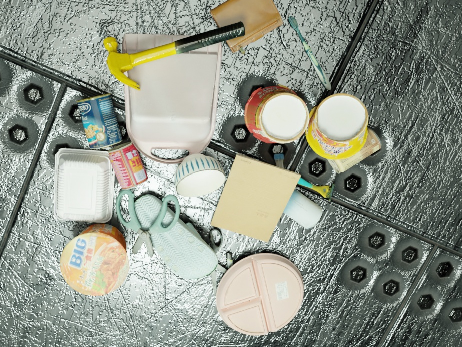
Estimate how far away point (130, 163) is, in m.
1.011
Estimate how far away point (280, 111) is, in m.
0.967
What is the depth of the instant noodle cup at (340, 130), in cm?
100.8
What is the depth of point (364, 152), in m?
1.046
